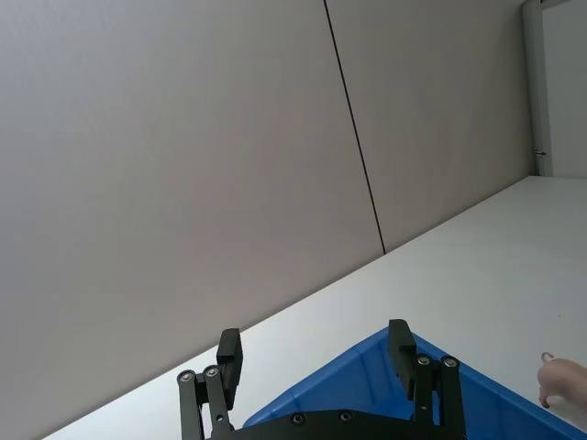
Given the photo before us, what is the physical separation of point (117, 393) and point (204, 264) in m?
0.20

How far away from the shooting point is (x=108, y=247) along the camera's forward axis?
45.7cm

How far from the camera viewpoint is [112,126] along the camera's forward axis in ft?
1.44

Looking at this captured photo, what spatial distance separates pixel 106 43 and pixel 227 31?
0.15 metres

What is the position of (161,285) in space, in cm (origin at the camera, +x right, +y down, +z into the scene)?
(-18.1, 9.7, 49.1)

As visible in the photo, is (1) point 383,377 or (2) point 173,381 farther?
(2) point 173,381

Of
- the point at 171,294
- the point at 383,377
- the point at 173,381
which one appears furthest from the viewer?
the point at 171,294

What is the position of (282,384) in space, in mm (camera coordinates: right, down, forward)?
(-14, 198, 419)

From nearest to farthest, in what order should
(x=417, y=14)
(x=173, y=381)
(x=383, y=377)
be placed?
1. (x=383, y=377)
2. (x=173, y=381)
3. (x=417, y=14)

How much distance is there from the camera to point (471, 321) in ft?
1.41

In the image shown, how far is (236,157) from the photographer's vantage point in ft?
1.67

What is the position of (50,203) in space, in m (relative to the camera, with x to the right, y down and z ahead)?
(-0.290, -0.012, 0.425)

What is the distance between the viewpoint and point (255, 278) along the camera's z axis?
21.62 inches

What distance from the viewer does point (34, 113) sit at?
40.5 centimetres

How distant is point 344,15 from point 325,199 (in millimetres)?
282

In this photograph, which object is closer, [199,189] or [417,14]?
[199,189]

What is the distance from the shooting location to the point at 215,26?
0.47 m

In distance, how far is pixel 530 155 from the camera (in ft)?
2.55

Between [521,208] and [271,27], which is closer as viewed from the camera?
[271,27]

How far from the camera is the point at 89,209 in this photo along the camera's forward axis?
443 mm

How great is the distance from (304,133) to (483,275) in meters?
0.33

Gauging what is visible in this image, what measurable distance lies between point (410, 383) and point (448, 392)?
1.5 cm

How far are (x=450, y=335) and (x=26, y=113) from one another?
546 millimetres
